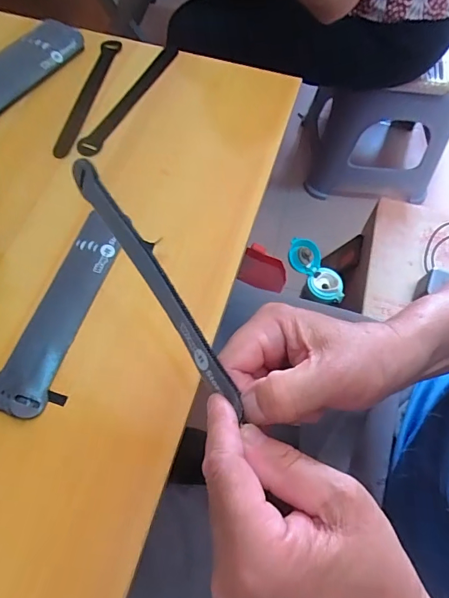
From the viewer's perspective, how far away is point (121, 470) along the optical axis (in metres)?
0.335

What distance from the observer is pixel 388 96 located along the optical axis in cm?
82.7

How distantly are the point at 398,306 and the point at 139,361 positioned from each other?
19.03 inches

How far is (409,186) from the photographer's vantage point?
1021 mm

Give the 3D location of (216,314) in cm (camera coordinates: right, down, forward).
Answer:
(-0.7, 1.4, 37.7)

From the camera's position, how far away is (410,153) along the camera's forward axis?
47.73 inches

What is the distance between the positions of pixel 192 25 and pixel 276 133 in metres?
0.217

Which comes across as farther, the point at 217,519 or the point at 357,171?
the point at 357,171

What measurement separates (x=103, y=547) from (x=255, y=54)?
70.0 cm

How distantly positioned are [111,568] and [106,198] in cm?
25.7

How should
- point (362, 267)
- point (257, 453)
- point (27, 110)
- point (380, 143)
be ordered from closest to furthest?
point (257, 453)
point (27, 110)
point (362, 267)
point (380, 143)

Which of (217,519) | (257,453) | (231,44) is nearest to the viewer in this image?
(217,519)

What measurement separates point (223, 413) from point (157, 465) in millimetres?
150

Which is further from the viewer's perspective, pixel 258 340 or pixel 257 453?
pixel 258 340

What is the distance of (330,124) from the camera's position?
100.3 centimetres

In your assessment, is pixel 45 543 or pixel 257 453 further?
pixel 45 543

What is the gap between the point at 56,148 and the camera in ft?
1.486

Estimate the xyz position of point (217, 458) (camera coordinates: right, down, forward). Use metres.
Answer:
(-0.003, 0.074, 0.195)

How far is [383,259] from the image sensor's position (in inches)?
27.86

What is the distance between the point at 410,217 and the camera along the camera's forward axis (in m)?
0.747

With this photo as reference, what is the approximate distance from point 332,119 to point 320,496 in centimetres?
99.4

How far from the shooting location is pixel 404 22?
0.648 meters

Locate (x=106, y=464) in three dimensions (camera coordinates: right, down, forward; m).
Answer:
(-0.095, 0.133, 0.336)
